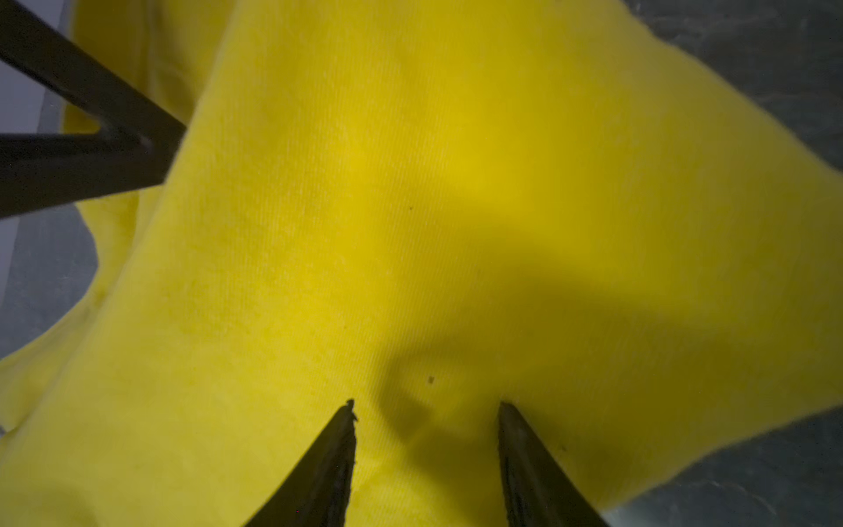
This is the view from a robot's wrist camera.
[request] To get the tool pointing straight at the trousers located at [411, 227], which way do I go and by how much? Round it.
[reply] 0 inches left; 2 inches up.
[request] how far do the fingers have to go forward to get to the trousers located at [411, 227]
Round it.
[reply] 1 inch.
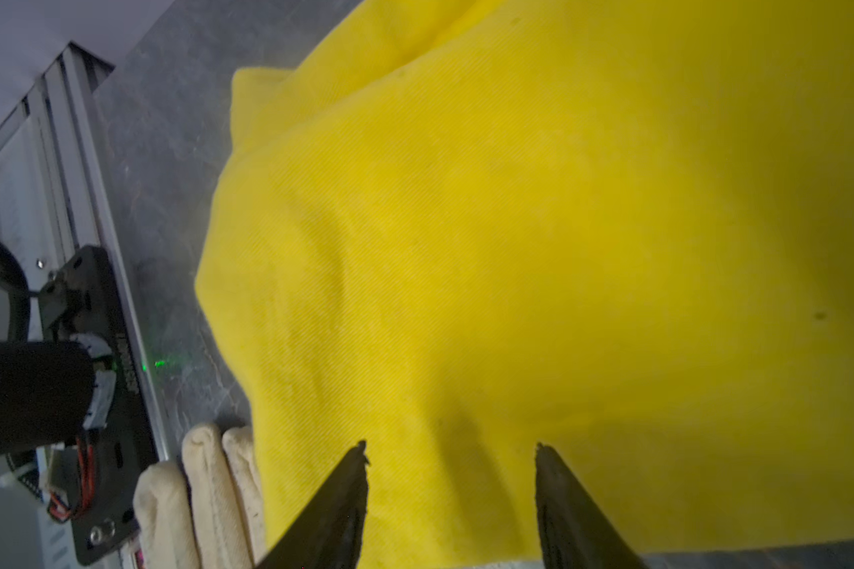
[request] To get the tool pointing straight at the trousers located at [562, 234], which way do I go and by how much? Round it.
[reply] 2 inches right; 2 inches up.
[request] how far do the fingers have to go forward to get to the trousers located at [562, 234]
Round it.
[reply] 2 inches.
